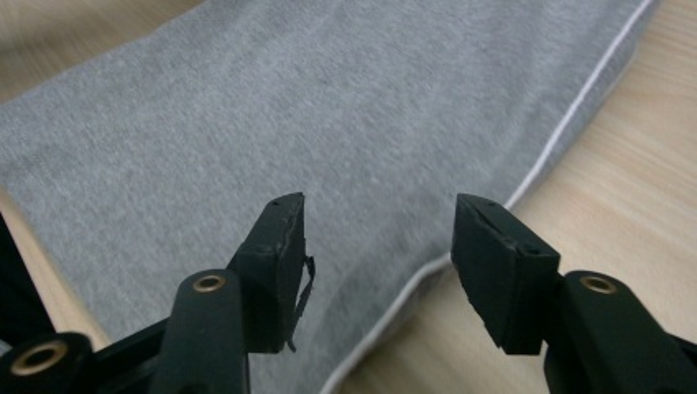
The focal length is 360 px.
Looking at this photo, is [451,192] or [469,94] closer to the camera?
[451,192]

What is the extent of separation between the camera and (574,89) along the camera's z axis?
0.168m

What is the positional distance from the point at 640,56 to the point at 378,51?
0.423 feet

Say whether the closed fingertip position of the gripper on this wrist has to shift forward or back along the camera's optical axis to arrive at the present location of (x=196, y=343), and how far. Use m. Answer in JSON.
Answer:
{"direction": "back", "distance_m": 0.060}

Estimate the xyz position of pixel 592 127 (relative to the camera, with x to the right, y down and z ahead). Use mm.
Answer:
(109, -31, 158)

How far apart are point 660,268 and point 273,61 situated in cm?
20.1

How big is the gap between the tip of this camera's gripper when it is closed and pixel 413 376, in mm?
55

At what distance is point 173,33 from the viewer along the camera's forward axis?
0.232m

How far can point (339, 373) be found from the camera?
0.392 feet

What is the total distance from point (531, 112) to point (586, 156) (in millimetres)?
31

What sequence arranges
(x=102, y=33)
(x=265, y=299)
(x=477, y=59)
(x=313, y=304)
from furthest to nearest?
(x=102, y=33), (x=477, y=59), (x=313, y=304), (x=265, y=299)

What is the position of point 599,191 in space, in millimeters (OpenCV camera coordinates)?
(101, -2, 143)

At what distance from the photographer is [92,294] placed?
5.67 inches

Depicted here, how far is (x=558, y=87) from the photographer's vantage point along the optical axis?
0.170m

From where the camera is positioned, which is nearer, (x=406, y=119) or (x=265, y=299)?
(x=265, y=299)

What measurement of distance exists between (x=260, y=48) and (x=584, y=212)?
0.187 meters

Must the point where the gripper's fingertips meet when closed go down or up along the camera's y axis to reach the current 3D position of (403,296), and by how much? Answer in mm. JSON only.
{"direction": "down", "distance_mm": 30}

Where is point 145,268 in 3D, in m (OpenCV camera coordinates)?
(-0.084, 0.030, 0.148)

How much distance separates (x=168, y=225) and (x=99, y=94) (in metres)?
0.111

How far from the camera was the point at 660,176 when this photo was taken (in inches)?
5.65

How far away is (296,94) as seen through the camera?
0.622 feet

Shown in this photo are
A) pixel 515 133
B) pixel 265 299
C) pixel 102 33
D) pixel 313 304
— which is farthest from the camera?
pixel 102 33

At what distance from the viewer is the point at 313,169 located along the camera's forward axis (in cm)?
16.5

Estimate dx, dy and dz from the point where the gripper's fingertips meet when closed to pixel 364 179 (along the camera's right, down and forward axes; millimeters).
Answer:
(-2, -14, 46)

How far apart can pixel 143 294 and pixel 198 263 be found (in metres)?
0.023

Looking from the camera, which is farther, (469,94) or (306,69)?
(306,69)

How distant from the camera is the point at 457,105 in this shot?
0.172 m
